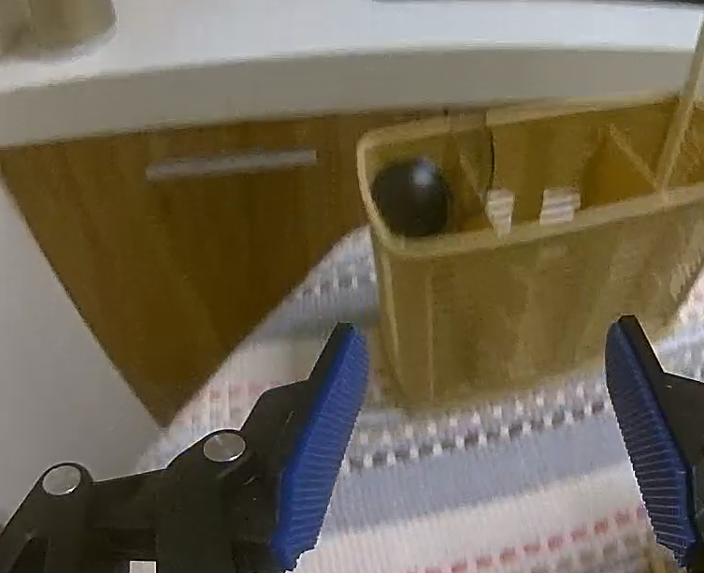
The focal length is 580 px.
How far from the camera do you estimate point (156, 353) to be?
25.94 inches

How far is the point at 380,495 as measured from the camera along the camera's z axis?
298mm

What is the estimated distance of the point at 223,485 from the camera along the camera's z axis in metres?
0.08

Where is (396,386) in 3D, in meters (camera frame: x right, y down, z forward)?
(0.025, 0.059, 0.336)

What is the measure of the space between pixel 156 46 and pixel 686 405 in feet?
1.38

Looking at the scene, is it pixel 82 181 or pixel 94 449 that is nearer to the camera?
pixel 82 181

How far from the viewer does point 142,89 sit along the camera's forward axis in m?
0.38

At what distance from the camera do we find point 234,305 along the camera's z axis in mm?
593

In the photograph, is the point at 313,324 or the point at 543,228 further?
the point at 313,324

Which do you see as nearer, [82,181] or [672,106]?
[672,106]

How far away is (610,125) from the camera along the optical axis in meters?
0.27

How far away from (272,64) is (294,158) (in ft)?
0.28

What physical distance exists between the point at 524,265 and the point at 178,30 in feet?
1.10

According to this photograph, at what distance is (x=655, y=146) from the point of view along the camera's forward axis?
28.2cm

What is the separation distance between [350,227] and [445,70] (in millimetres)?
176

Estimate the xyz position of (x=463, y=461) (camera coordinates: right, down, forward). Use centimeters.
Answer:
(5.7, 9.7, 30.4)

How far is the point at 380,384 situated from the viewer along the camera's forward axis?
340 millimetres

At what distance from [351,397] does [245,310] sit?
500 mm

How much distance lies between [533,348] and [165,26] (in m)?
0.36

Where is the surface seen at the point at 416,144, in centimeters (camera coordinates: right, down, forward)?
(2.9, -6.5, 25.8)

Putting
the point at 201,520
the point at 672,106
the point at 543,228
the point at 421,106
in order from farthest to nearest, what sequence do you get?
1. the point at 421,106
2. the point at 672,106
3. the point at 543,228
4. the point at 201,520

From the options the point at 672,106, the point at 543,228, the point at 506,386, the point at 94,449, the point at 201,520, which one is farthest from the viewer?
the point at 94,449

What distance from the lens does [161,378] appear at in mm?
698
